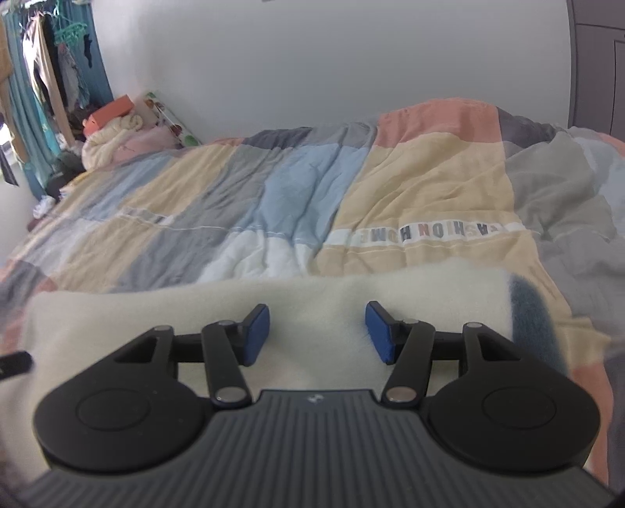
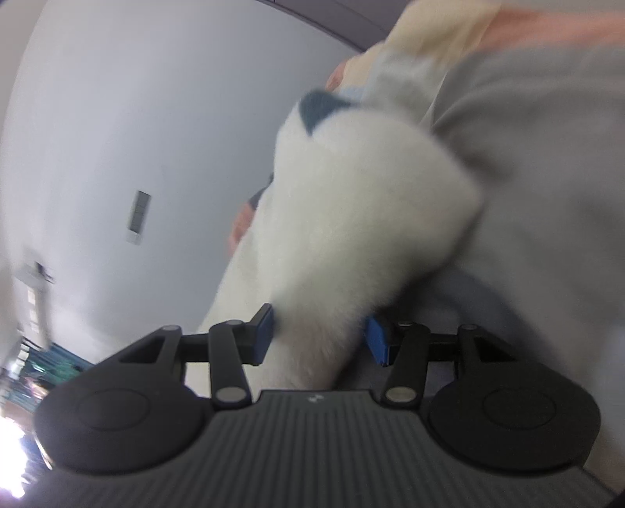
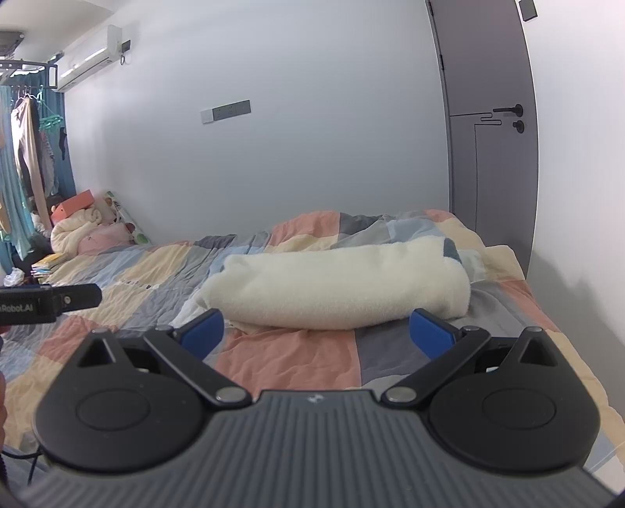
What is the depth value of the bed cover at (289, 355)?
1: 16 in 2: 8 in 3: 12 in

1

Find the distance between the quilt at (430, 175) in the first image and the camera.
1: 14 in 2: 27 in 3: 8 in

1

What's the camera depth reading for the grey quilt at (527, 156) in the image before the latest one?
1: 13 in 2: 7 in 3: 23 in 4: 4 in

4

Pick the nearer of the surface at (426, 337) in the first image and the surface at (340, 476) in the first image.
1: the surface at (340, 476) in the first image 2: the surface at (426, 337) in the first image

1

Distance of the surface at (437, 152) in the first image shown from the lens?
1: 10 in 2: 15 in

2

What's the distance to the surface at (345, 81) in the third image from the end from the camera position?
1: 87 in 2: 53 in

2

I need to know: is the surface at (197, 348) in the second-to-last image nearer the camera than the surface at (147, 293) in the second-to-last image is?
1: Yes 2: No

1

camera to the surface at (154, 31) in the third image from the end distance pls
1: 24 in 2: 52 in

2

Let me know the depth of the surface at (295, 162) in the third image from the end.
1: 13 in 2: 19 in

2

